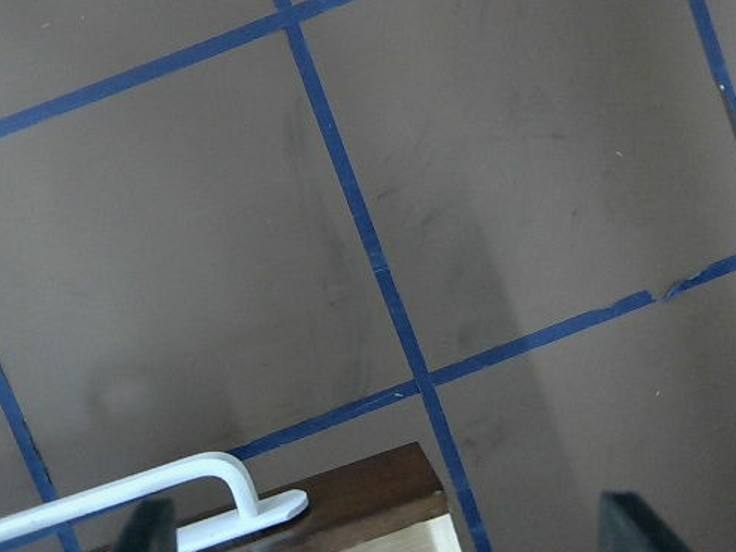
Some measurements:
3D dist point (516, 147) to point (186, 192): 20.6 centimetres
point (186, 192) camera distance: 41.6 centimetres
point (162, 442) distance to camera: 43.4 centimetres
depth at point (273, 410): 43.8 centimetres
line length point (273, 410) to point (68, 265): 15.5 centimetres
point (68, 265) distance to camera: 41.5 centimetres
